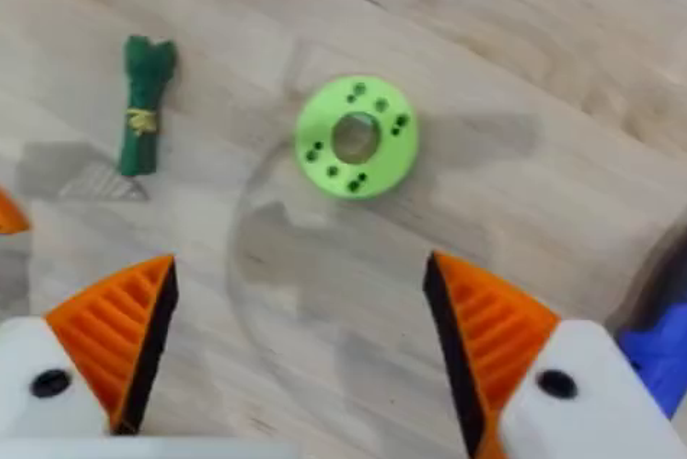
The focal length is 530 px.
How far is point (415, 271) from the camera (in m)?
0.417
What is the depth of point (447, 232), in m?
0.411
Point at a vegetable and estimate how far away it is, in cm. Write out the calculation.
Location: (145, 102)
Edges: (143, 174), (151, 41)
Apparent size = sqrt((151 - 143)^2 + (174 - 41)^2) = 133 px
Actual size: about 9.6 cm
Distance from the camera = focal length * actual size / apparent size = 530 * 9.6 / 133 = 38.3 cm
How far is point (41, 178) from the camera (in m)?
0.418
